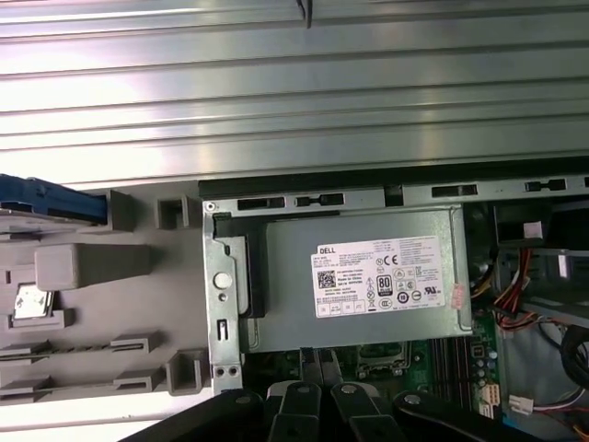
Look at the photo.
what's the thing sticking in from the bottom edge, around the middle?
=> It's a black gripper with its fingers close together.
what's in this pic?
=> A gripper hangs over an open Dell desktop computer chassis, next to a grey fixture and a ribbed metal surface.
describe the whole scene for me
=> An open computer chassis lies beside a ribbed metal surface, with a labelled silver metal unit in its middle and a green circuit board and cables showing below and to the right. On the left is a grey fixture with slots and raised blocks, holding a blue part and a small silver square piece. Black gripper fingers reach in from the bottom edge.
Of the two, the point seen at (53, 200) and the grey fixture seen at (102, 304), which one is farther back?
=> The grey fixture is farther.
